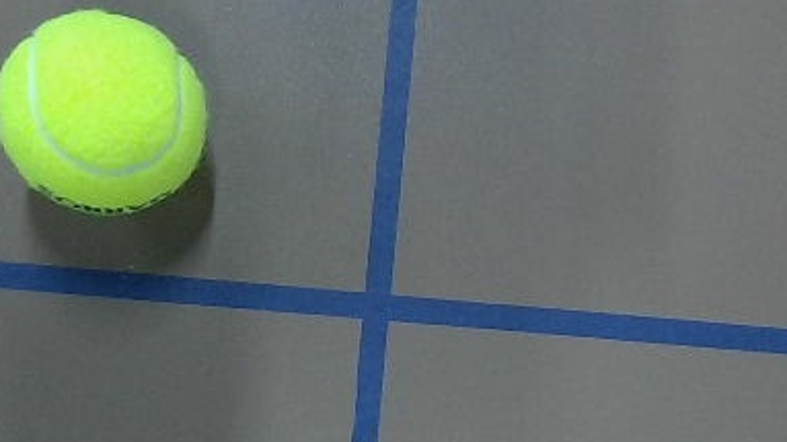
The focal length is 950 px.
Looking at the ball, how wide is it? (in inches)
2.6 in

